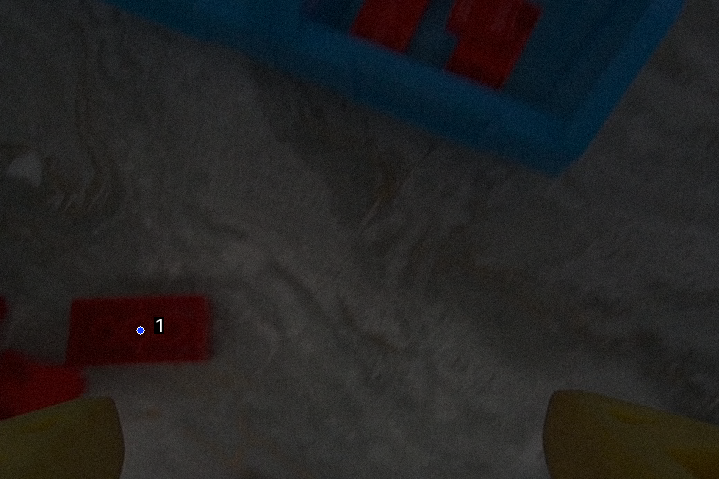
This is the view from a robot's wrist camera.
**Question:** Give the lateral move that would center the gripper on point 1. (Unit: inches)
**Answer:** Left 4 inches

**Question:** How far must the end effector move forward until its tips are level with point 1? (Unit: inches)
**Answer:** Roughly 6 inches

